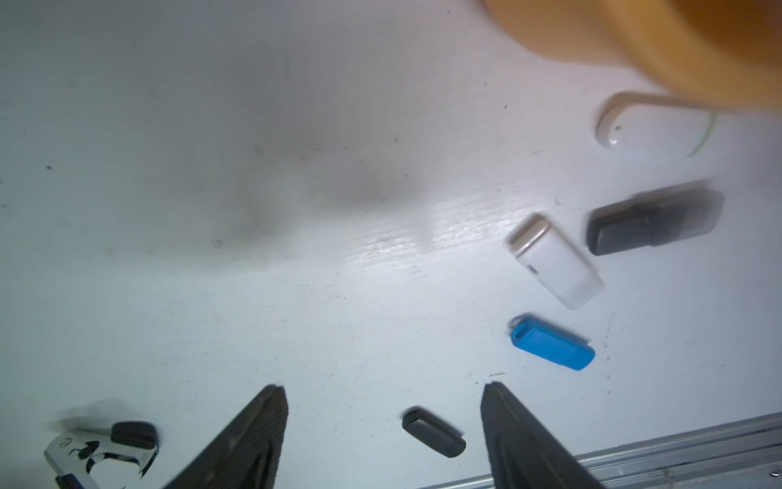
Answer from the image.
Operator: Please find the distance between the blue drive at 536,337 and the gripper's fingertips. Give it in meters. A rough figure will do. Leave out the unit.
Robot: 0.10
